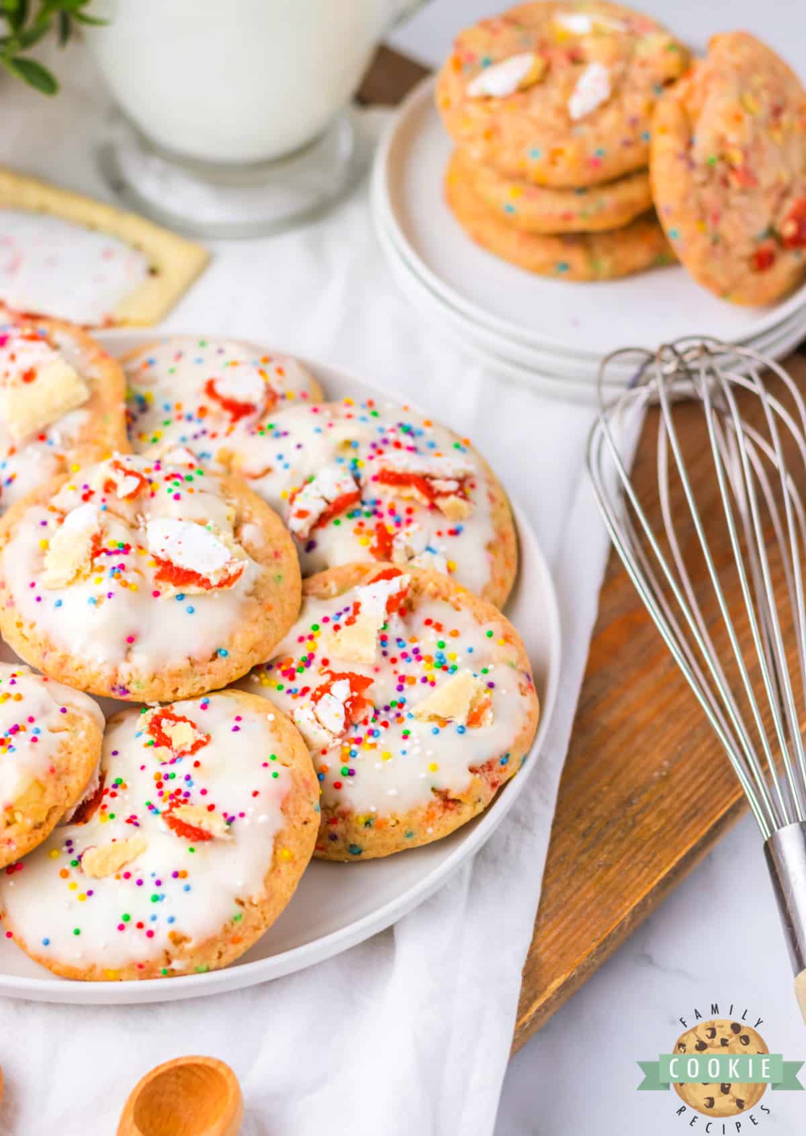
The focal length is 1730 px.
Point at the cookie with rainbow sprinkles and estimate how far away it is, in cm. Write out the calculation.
Position in the image: (383, 492)
Endpoints: (244, 442), (515, 544)
Size in pixels = √((515 − 244)² + (544 − 442)²) = 290 px
Real size ≈ 7.6 cm
Distance = focal length × real size ÷ size in pixels = 1730 × 7.6 ÷ 290 = 45.3 cm
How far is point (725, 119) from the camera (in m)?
0.521
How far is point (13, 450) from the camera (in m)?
0.450
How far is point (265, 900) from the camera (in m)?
0.391
